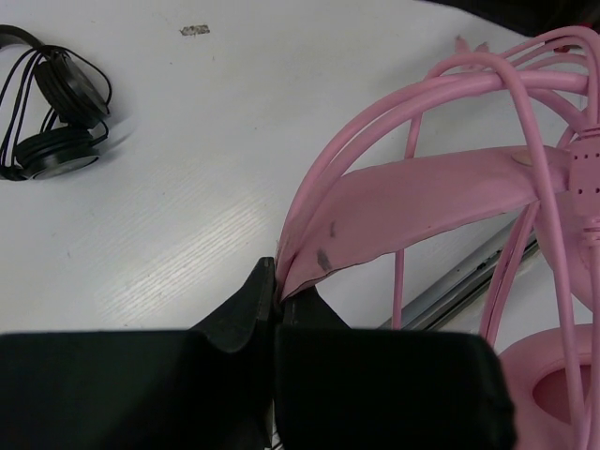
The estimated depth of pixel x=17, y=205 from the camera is 39 cm.
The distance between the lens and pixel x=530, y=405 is 17 cm.
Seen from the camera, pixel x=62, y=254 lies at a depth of 39 cm.
